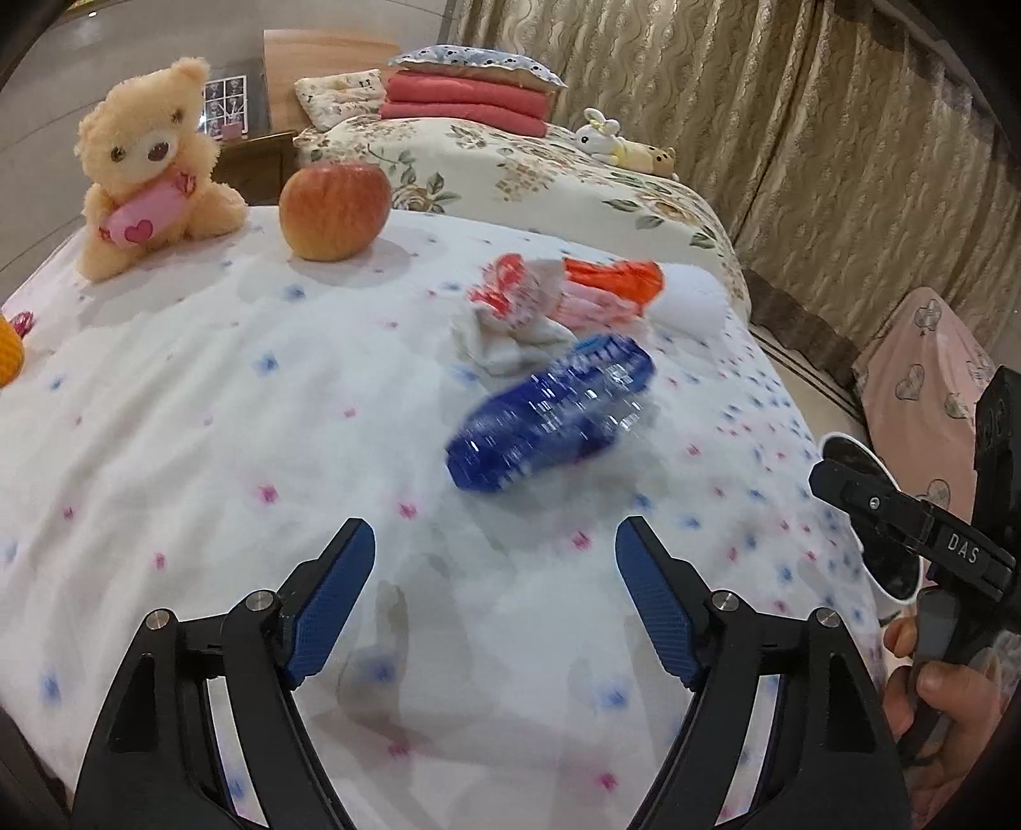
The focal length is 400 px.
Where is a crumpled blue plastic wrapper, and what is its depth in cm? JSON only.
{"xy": [552, 415], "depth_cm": 14.3}
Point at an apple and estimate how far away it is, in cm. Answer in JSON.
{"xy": [335, 211], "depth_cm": 23.5}
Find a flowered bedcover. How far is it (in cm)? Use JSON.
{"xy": [192, 415], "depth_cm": 15.2}
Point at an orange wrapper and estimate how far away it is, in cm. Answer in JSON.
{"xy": [616, 278], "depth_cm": 24.6}
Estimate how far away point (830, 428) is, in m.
1.223
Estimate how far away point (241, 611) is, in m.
0.064
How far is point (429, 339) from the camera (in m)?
0.223
